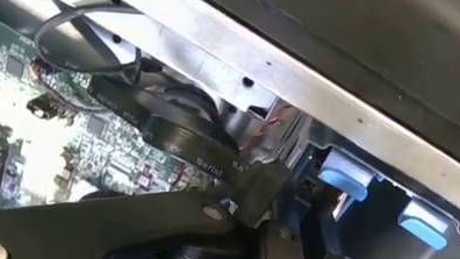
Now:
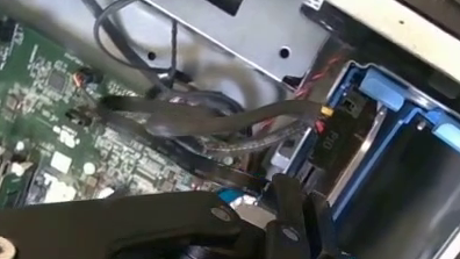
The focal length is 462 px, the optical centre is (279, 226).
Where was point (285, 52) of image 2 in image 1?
[248, 81]
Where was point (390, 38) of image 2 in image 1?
[347, 138]
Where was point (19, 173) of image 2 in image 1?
out of view
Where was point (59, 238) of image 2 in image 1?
on the gripper
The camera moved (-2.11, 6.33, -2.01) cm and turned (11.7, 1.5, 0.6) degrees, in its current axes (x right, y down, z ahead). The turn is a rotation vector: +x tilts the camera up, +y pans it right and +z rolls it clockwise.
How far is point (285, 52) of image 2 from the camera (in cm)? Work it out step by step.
In image 1: (248, 81)
Lens distortion: small
Corrected for the turn = (248, 81) rotated by (-11.7, -1.5, -0.6) degrees = (236, 180)
Disparity in y = 180 - 52 = 128 px
Pixels from centre = 180 - 226 = -46 px
Depth = (focal length × move down - pixels from centre × move ahead) / disparity = (462 × 6.33 - (-46) × (-2.01)) / 128 = (2924.46 - 92.46) / 128 = 2832 / 128 = 22.1 cm
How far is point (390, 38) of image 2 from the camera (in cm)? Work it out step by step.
In image 1: (347, 138)
Lens distortion: small
Corrected for the turn = (347, 138) rotated by (-11.7, -1.5, -0.6) degrees = (333, 233)
Disparity in y = 233 - 38 = 195 px
Pixels from centre = 233 - 226 = 7 px
Depth = (focal length × move down - pixels from centre × move ahead) / disparity = (462 × 6.33 - 7 × (-2.01)) / 195 = (2924.46 - (-14.07)) / 195 = 2938.53 / 195 = 15.1 cm
